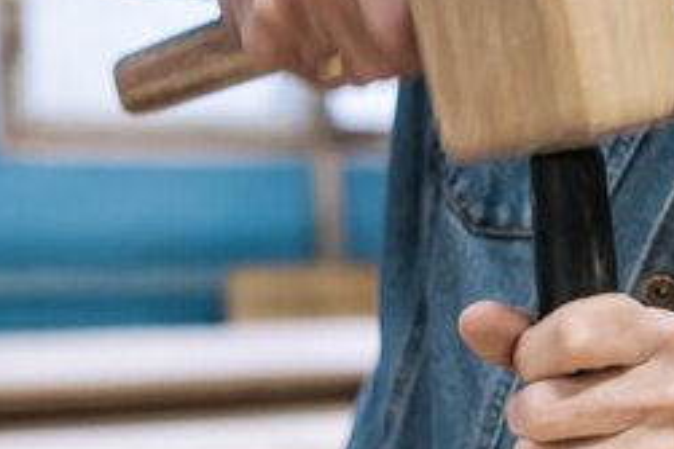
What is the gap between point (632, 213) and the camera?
2.68 feet

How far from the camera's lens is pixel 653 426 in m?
0.60

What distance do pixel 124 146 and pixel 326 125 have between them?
19.8 inches

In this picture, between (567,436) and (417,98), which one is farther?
(417,98)

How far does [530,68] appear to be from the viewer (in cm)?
54

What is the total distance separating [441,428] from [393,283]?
0.11 meters

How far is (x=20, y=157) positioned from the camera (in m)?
3.65

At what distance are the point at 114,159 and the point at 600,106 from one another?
10.7 feet

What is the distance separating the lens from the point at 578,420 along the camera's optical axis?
586mm

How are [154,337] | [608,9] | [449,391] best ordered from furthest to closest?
1. [154,337]
2. [449,391]
3. [608,9]

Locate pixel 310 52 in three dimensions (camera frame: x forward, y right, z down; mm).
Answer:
(709, -11, -76)

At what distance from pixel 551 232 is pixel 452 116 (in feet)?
0.22

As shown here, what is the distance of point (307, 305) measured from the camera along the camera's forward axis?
376cm

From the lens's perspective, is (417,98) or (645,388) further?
(417,98)

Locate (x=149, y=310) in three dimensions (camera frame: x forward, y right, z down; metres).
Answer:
(3.77, -0.44, 0.21)

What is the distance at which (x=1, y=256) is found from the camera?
3649 mm

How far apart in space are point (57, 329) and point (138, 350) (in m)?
0.59

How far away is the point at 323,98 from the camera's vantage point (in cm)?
394

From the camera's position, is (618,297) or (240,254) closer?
(618,297)

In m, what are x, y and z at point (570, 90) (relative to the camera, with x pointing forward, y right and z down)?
(0.53, 0.08, -0.05)

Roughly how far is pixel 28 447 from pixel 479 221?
1915 millimetres

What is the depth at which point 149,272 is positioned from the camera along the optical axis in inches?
148

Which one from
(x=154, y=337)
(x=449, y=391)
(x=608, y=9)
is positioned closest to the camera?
(x=608, y=9)
